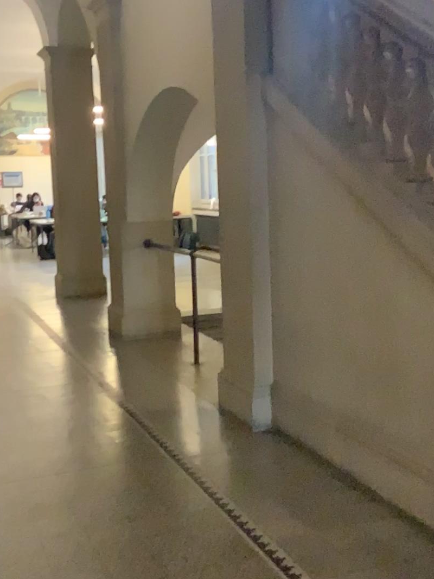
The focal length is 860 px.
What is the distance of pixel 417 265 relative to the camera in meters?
3.66

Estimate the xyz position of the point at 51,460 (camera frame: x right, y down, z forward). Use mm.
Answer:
(-908, 943, 4839)

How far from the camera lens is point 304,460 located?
477cm

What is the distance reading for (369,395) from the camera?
13.7 ft

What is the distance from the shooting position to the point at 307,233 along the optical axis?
473 cm

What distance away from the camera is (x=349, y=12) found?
432 cm

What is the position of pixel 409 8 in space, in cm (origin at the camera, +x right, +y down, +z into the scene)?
(85, -123, 371)

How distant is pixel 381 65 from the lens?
4.07 metres

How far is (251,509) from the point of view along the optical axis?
407 centimetres

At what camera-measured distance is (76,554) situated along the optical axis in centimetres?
364

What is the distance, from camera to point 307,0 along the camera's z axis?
15.3ft

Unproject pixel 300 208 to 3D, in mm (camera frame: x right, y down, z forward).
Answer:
(466, -455, 4804)
